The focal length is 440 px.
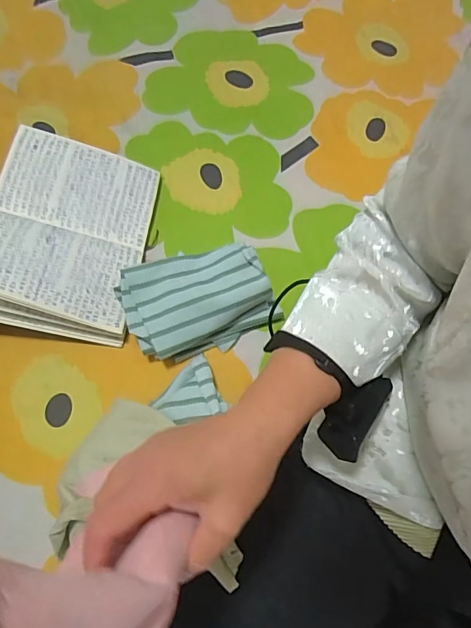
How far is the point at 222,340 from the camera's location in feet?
1.893

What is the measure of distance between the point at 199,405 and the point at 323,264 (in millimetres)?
279

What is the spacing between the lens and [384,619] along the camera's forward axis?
382mm

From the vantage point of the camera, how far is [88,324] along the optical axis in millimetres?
547

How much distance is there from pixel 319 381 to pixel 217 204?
1.455ft

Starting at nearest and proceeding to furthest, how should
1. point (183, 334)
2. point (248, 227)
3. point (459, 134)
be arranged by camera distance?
point (459, 134), point (183, 334), point (248, 227)

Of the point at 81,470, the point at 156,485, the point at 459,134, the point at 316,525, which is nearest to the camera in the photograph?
the point at 459,134

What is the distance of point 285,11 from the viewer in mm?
839

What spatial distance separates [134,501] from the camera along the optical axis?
0.809 ft

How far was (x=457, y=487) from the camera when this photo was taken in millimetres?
241

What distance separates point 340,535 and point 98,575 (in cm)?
23.6

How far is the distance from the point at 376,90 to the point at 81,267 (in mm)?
591

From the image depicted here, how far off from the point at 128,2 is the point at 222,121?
359 millimetres

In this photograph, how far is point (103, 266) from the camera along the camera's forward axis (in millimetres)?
579

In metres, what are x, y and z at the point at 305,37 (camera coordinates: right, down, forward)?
(0.128, -0.508, 0.809)

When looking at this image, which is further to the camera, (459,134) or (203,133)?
(203,133)

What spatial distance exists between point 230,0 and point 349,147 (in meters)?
0.442

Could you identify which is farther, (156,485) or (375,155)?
(375,155)

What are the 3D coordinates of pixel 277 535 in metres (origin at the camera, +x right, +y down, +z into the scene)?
(0.038, 0.201, 0.395)

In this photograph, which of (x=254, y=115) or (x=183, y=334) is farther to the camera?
(x=254, y=115)

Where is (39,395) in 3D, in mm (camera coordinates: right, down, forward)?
(-253, 105, 556)

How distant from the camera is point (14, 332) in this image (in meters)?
0.574

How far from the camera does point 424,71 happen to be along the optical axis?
2.546 feet
